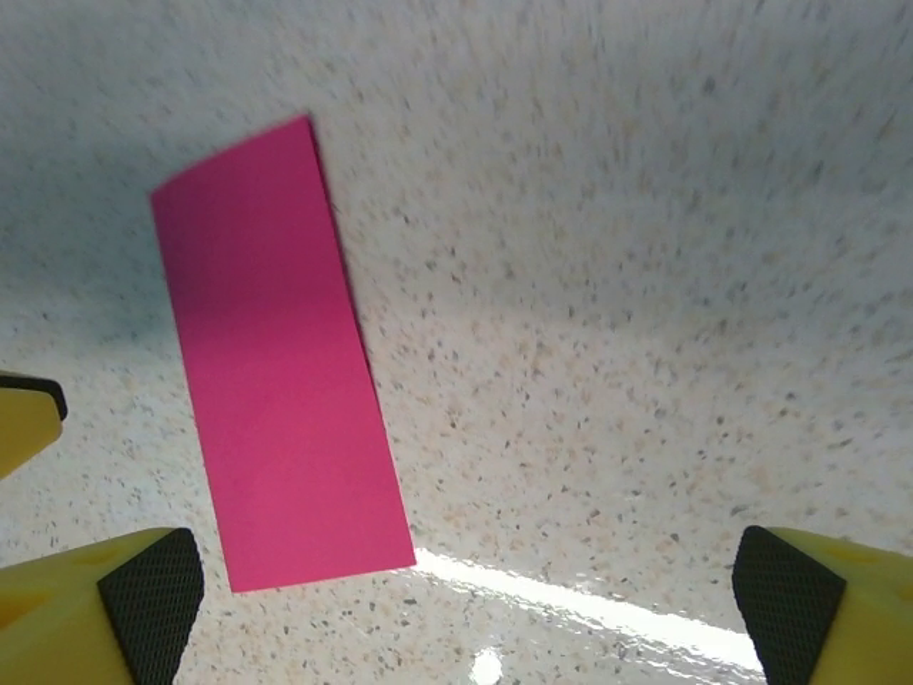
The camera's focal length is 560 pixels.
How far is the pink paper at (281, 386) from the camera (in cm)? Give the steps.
True size ≈ 19.5 cm
Edges: (230, 150), (323, 578)
Size in pixels = sqrt((323 - 230)^2 + (578 - 150)^2) = 438 px
Depth = focal length * true size / size in pixels = 560 * 19.5 / 438 = 24.9 cm
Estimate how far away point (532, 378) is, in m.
0.199
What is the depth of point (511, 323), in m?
0.202
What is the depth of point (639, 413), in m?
0.184
